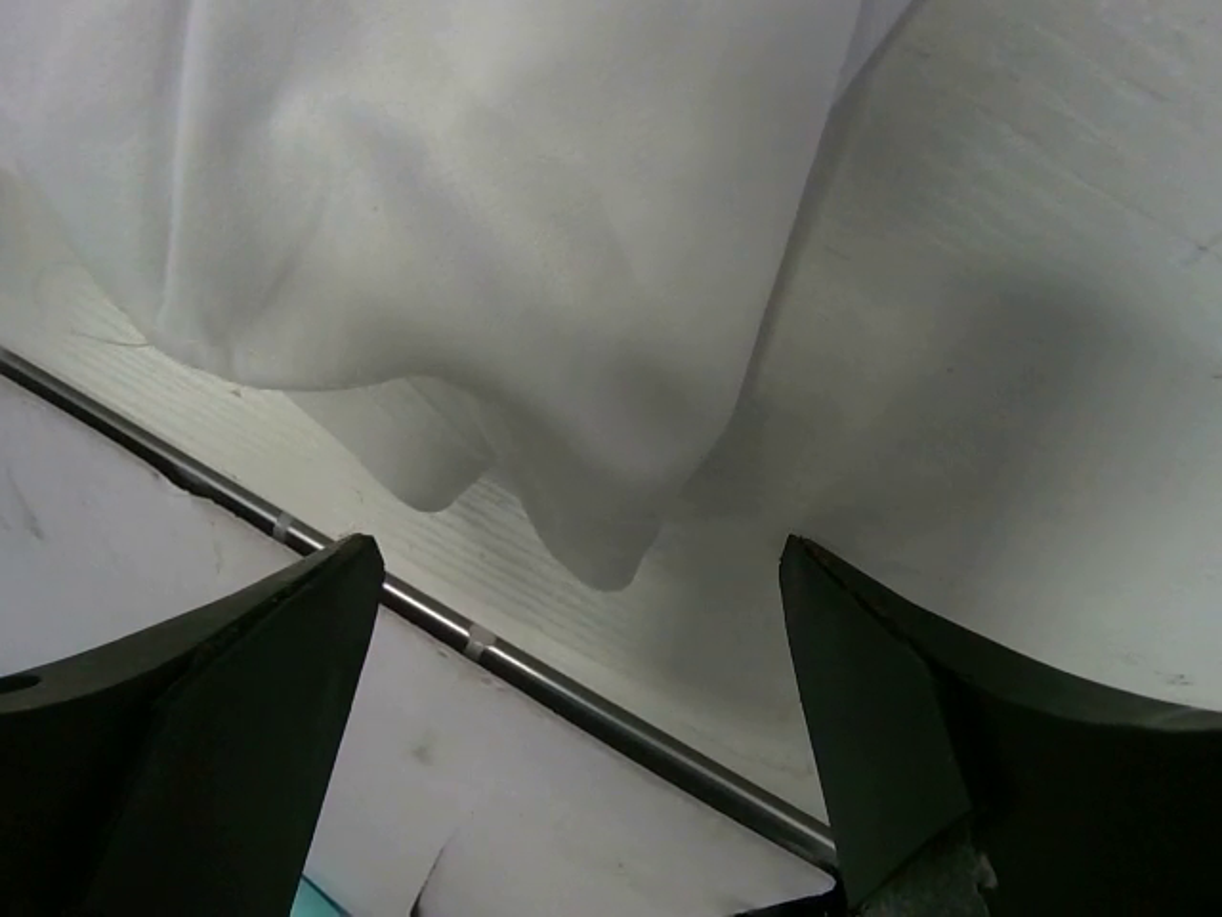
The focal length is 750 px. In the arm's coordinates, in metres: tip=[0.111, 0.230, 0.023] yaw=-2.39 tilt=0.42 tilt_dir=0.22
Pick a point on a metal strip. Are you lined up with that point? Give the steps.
Metal strip: at (697, 774)
Where the gripper would land: (598, 521)
Gap right in the picture ≈ 0.027 m
Gap up in the picture ≈ -0.095 m
Picture right, in the arm's axes = (cos(yaw), sin(yaw)) = (cos(-2.39), sin(-2.39)) = (-0.731, -0.683)
Picture up, in the arm's axes = (-sin(yaw), cos(yaw)) = (0.683, -0.731)
Move = gap right × picture right + gap up × picture up = 0.027 × (-0.731, -0.683) + (-0.095) × (0.683, -0.731) = (-0.085, 0.051) m
New position = tip + move = (0.111, 0.230) + (-0.085, 0.051) = (0.026, 0.281) m
Length of the move = √((-0.085)² + 0.051²) = 0.099 m
Lined up (within 0.02 m)? 0.099 ≥ 0.02, so no
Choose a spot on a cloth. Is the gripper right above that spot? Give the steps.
Cloth: at (485, 228)
Where the gripper would land: (598, 521)
Gap right in the picture ≈ -0.020 m
Gap up in the picture ≈ 0.060 m
Picture right, in the arm's axes = (cos(yaw), sin(yaw)) = (cos(-2.39), sin(-2.39)) = (-0.731, -0.683)
Picture up, in the arm's axes = (-sin(yaw), cos(yaw)) = (0.683, -0.731)
Move = gap right × picture right + gap up × picture up = -0.020 × (-0.731, -0.683) + 0.060 × (0.683, -0.731) = (0.056, -0.030) m
New position = tip + move = (0.111, 0.230) + (0.056, -0.030) = (0.167, 0.200) m
Length of the move = √(0.056² + (-0.030)²) = 0.064 m
Lined up (within 0.02 m)? 0.064 ≥ 0.02, so no
